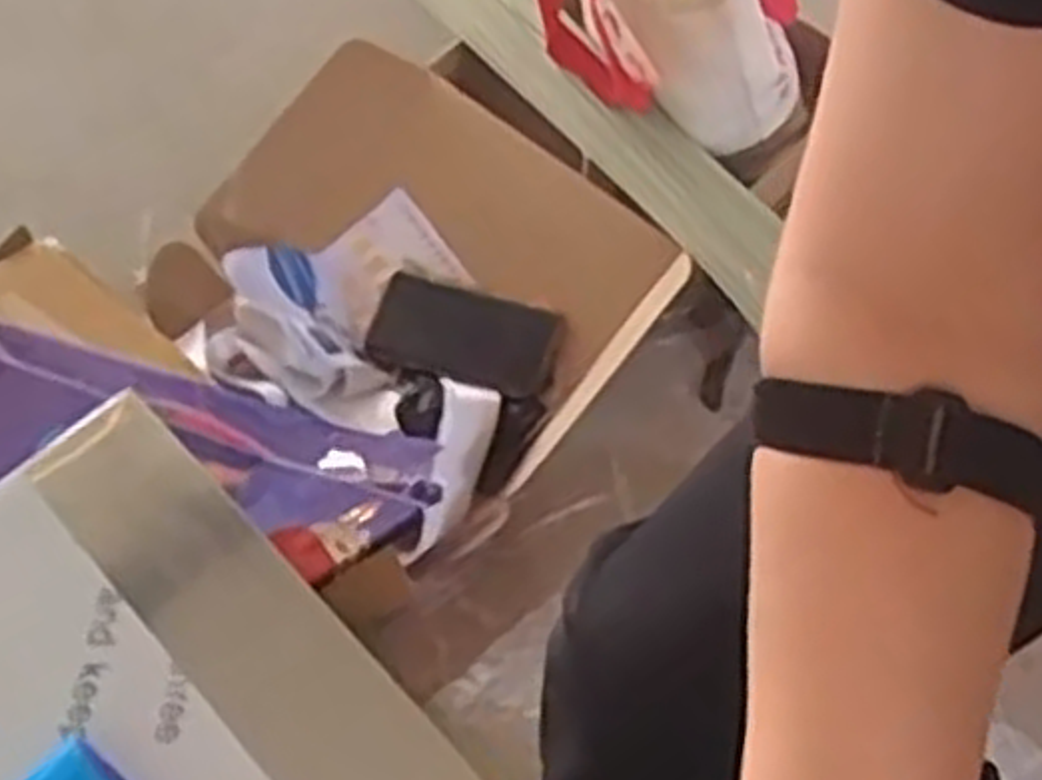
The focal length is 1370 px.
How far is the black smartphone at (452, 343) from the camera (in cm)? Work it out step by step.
Opposite edges: (373, 315), (558, 361)
Physical size parallel to the image plane ≈ 15.8 cm
Size in the image = √((558 − 373)² + (361 − 315)²) = 191 px
Depth = focal length × physical size ÷ size in the image = 1370 × 15.8 ÷ 191 = 113.3 cm
